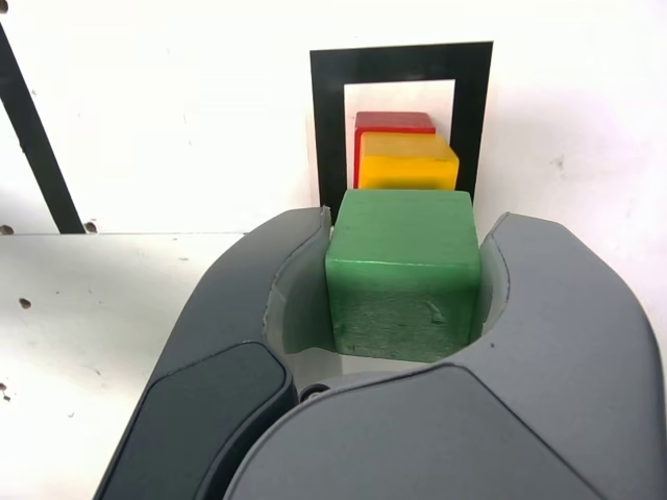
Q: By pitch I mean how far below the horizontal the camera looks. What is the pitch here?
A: 60°.
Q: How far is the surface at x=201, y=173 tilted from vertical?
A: 90°.
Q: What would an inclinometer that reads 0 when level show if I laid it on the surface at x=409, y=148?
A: 89°.
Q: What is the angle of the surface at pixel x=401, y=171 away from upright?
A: 80°.
